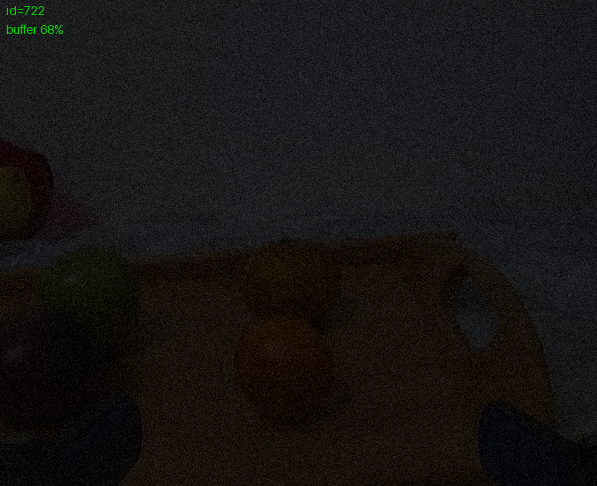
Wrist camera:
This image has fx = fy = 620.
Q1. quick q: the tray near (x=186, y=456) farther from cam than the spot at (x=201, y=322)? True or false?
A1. false

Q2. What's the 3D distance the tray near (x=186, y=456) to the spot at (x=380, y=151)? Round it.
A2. As the crow flies, the tray near (x=186, y=456) to the spot at (x=380, y=151) is 22 inches.

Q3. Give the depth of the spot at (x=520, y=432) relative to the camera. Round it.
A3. The distance from the camera to the spot at (x=520, y=432) is 4 inches.

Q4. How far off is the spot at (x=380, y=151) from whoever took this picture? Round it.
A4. From the viewpoint of this photo, the spot at (x=380, y=151) is 30 inches away.

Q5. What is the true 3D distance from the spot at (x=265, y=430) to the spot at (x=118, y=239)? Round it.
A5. A string stretched from the spot at (x=265, y=430) to the spot at (x=118, y=239) would measure 17 inches.

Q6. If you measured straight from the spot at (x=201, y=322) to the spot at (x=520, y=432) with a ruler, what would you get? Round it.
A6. Measured in 3D, the distance from the spot at (x=201, y=322) to the spot at (x=520, y=432) is 11 inches.

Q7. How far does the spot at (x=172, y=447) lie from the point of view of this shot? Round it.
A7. Judging by eye, the spot at (x=172, y=447) is 10 inches from the camera.

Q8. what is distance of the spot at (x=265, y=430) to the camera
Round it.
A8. Looking through the camera, the spot at (x=265, y=430) is about 10 inches away.

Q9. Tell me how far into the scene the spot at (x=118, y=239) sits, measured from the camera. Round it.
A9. The spot at (x=118, y=239) sits 25 inches from the camera.

